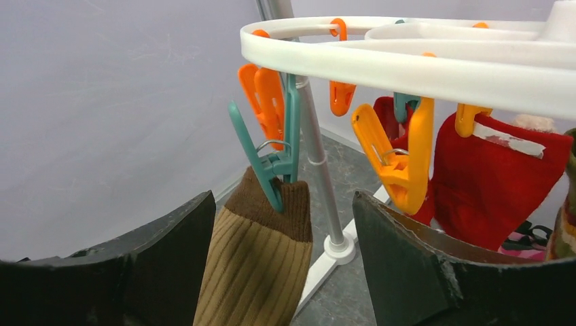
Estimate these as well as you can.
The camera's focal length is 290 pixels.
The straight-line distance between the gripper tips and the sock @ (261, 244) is 2.8 cm.
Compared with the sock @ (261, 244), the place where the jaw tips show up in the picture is higher.
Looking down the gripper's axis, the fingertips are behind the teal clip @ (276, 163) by 1.7 cm.
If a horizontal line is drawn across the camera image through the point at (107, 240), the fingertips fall above it.
